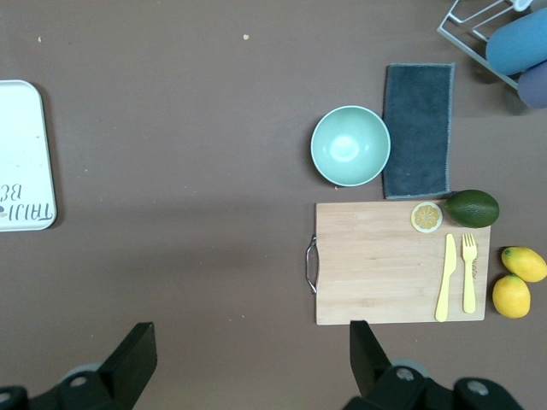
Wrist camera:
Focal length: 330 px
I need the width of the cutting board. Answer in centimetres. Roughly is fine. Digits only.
33
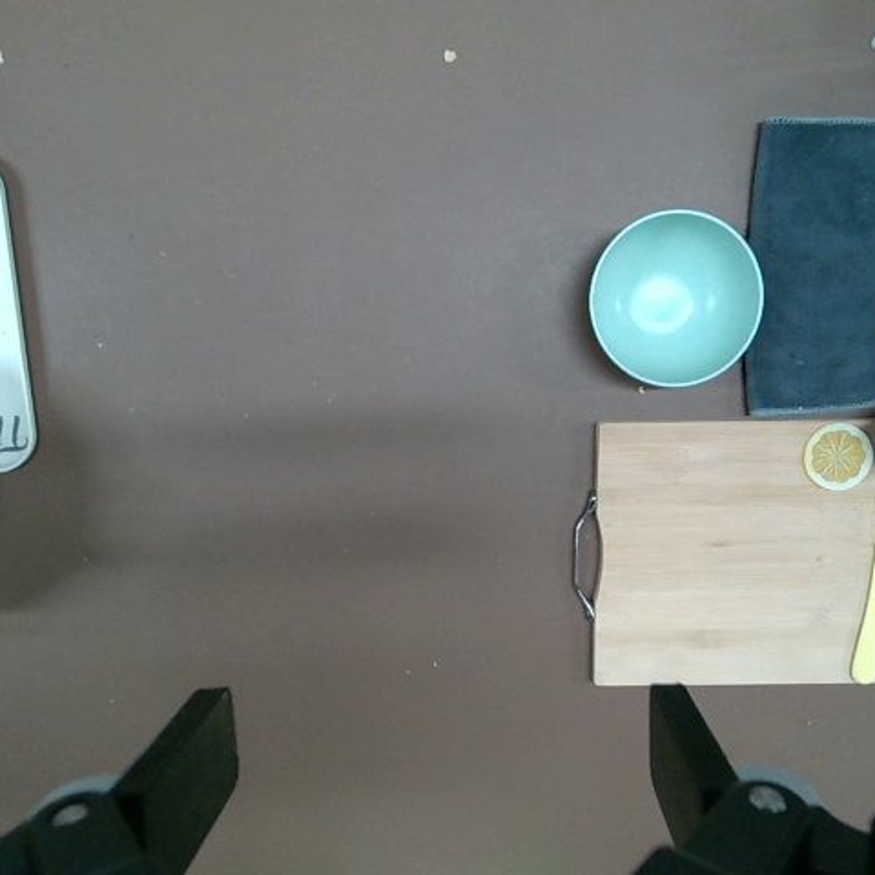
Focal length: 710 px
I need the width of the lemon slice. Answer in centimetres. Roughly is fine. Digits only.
6
